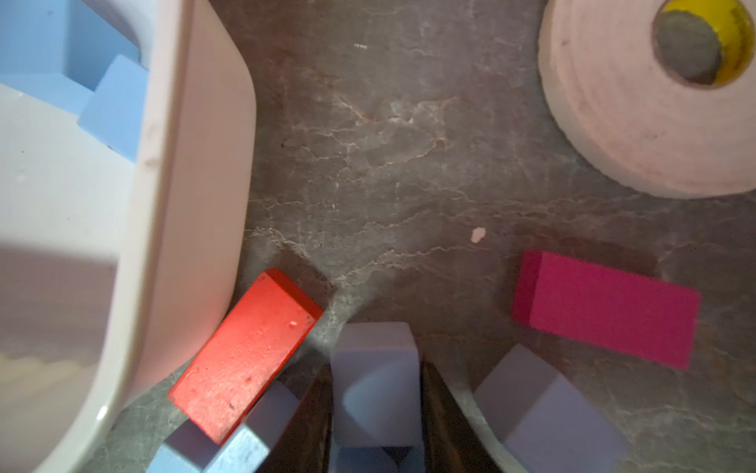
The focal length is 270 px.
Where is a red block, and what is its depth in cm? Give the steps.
Pixel: (234, 367)
Edge pixels: (216, 332), (274, 377)
Apparent size = √((274 - 216)² + (377 - 332)²) = 73 px
Physical size ≈ 2.9 cm
Distance = focal length × physical size / apparent size = 270 × 2.9 / 73 = 10.7 cm
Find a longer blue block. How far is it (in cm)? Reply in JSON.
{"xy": [111, 115], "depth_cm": 9.3}
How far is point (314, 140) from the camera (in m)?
0.123
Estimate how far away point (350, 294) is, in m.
0.119
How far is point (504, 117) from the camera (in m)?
0.121
